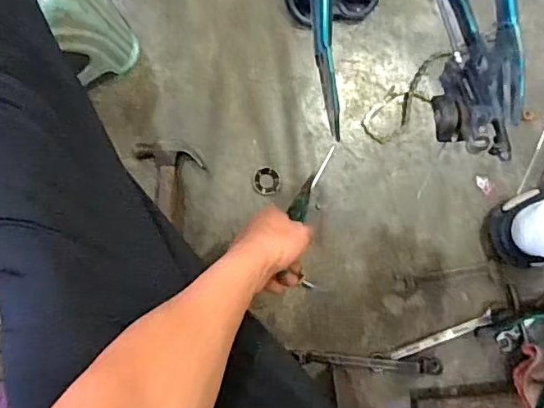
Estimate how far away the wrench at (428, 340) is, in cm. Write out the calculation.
Opposite edges: (377, 356), (491, 310)
Physical size across the view ~ 17.8 cm
Size in the image = sqrt((491 - 377)**2 + (356 - 310)**2) = 123 px
Focal length ~ 510 px
Depth = focal length * physical size / size in the image = 510 * 17.8 / 123 = 73.8 cm
